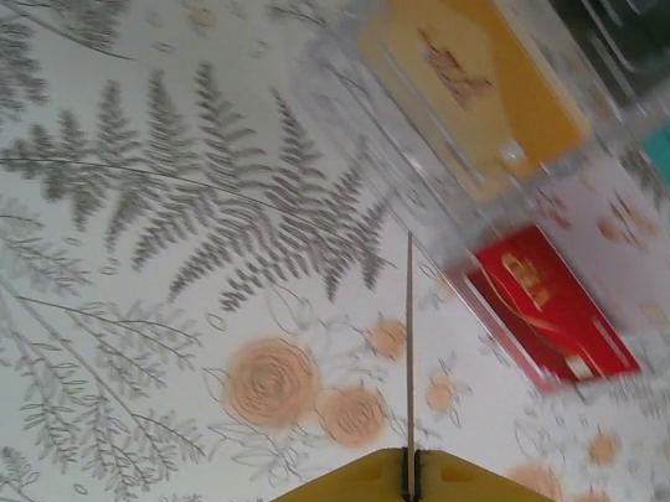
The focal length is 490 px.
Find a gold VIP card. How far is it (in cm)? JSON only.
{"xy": [459, 65], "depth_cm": 17.3}
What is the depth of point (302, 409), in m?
0.218
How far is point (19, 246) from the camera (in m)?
0.185
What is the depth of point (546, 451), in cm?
25.6
